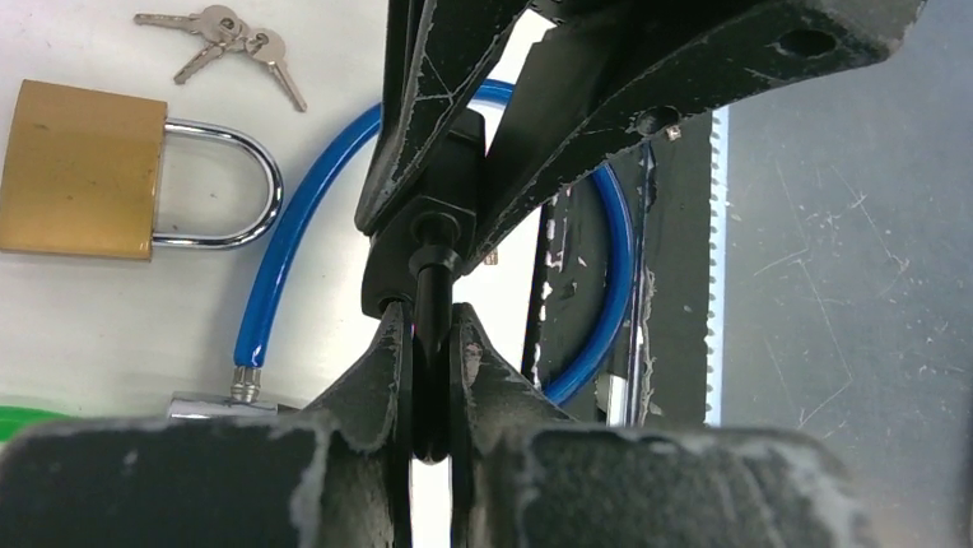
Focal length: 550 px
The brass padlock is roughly 6.5 cm across.
